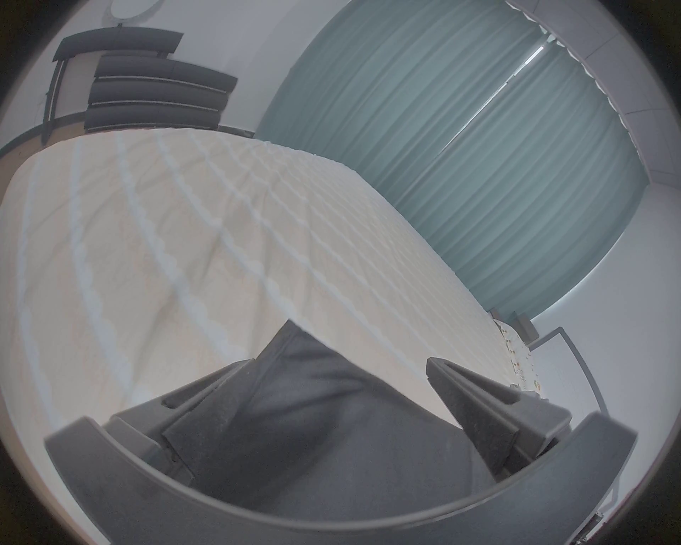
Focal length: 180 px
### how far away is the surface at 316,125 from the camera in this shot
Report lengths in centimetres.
137.8

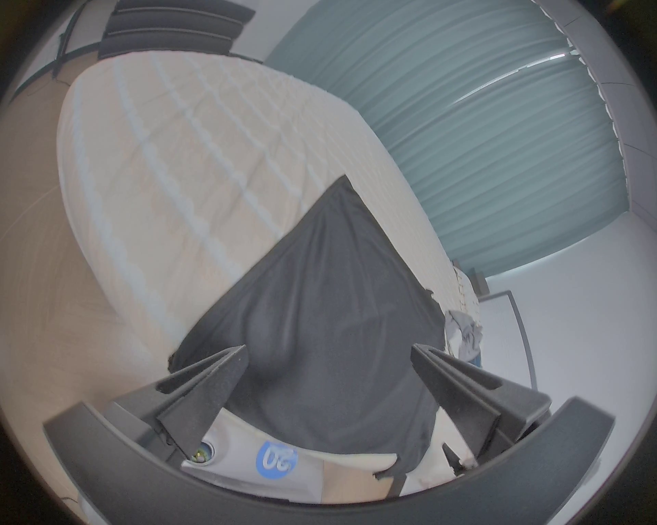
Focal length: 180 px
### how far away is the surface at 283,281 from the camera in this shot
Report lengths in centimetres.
19.3

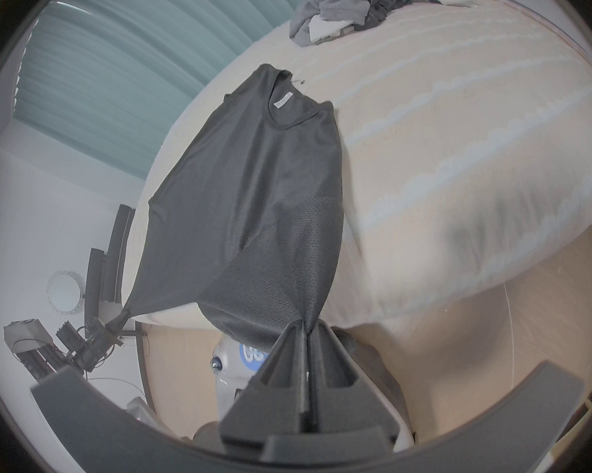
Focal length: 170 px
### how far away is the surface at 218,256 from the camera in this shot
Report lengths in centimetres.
19.5

